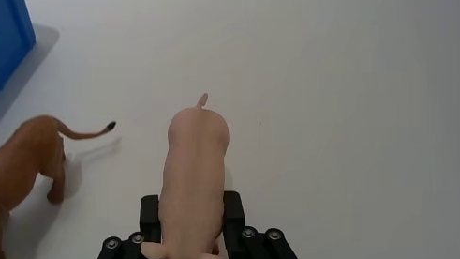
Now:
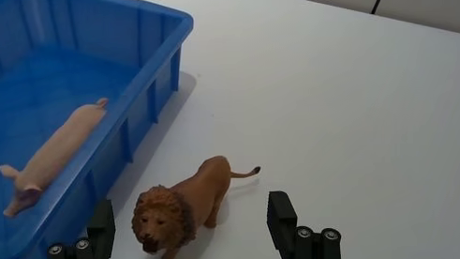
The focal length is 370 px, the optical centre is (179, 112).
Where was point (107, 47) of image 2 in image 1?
out of view
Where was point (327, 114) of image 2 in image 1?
[209, 52]
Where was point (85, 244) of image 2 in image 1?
on the gripper
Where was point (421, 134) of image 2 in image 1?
[311, 60]
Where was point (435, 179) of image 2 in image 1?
[324, 107]
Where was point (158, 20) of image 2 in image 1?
out of view
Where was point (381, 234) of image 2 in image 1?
[261, 177]
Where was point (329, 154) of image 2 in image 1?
[208, 96]
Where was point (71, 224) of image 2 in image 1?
out of view
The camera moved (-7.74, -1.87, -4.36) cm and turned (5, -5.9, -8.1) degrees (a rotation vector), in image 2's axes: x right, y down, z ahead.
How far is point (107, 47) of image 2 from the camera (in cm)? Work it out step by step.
Same point in image 1: out of view, so can't triangulate
Depth by eye ≈ 36.7 cm
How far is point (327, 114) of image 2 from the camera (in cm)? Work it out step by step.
Same point in image 1: (209, 52)
Lens distortion: small
With the camera's turn undone = (209, 52) rotated by (-5, 5.9, 8.1) degrees = (253, 92)
Disparity in x = 253 − 327 = -74 px
Pixels from centre = 253 − 179 = 74 px
Depth = (focal length × move right − pixels from centre × move ahead) ÷ disparity = (370 × (-7.74) − 74 × (-4.36)) ÷ (-74) = (-2863.8 − (-322.64)) ÷ (-74) = -2541.16 ÷ (-74) = 34.3 cm
